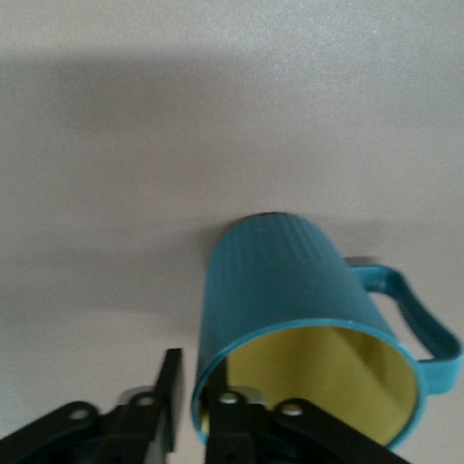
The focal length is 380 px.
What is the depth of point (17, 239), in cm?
20.0
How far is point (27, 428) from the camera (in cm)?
10.4
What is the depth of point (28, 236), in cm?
19.9
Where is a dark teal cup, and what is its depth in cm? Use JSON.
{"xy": [293, 323], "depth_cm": 11.5}
